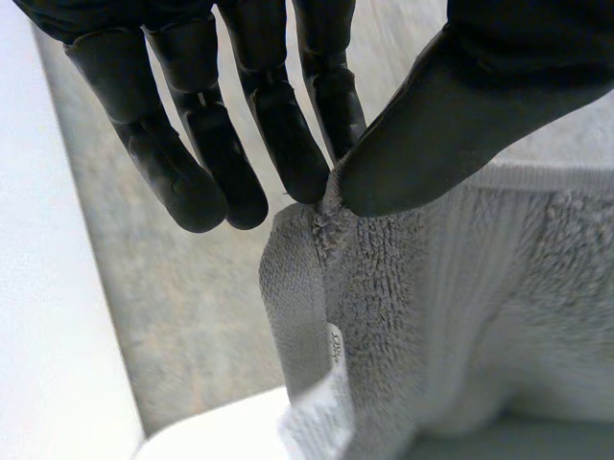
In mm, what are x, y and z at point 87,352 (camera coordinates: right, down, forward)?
(-292, 158, 495)

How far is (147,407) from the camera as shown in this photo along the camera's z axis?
587mm

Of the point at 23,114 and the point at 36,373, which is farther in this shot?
the point at 23,114

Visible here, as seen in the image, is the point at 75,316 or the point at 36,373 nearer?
the point at 36,373

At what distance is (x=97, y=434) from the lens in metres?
0.461

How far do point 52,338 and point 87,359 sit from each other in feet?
0.229

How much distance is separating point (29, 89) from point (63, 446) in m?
0.473

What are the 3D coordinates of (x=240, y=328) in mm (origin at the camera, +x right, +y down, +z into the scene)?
(-110, 154, 611)

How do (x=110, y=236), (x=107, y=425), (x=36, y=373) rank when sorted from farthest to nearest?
(x=110, y=236) > (x=107, y=425) > (x=36, y=373)

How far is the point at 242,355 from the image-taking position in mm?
609

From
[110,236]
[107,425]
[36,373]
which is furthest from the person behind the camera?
[110,236]

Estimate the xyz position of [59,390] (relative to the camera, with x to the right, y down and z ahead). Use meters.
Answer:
(-0.280, 0.178, 0.421)

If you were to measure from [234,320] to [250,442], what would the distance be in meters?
0.198

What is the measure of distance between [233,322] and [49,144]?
1.256ft

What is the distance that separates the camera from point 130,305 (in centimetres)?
59.4

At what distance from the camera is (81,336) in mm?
491

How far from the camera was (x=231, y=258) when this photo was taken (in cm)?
61.5

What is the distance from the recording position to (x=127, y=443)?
1.696 ft

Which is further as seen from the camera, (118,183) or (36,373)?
(118,183)

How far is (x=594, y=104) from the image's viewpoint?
70.1 cm

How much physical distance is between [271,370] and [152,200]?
0.337 m

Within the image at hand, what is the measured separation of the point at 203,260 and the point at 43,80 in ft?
1.215

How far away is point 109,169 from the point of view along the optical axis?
0.600 m
